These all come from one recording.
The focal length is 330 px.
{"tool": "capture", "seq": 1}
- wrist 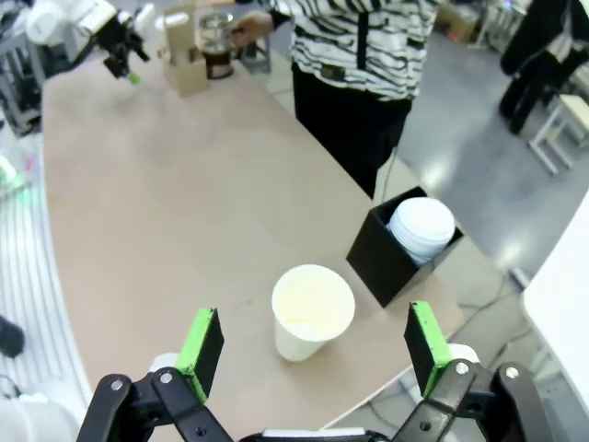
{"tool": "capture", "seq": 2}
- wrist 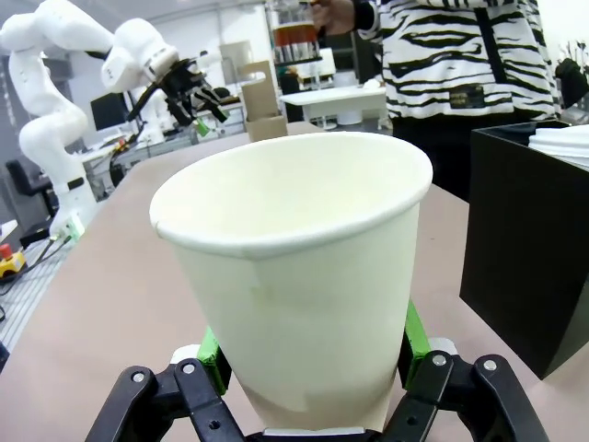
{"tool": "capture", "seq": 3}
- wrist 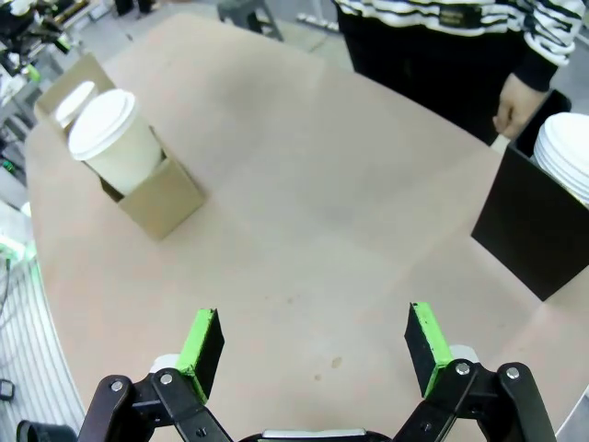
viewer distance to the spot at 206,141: 48.2cm
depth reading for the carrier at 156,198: 37.0cm
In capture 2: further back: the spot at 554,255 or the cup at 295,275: the spot at 554,255
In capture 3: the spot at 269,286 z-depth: 34.7cm
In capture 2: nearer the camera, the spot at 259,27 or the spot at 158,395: the spot at 158,395
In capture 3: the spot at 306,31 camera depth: 225.3cm
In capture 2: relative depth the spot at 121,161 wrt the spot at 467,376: 207.8cm
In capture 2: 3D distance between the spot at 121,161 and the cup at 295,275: 249.1cm
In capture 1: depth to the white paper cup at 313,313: 42.9cm
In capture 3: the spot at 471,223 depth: 32.7cm
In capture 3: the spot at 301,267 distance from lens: 35.0cm
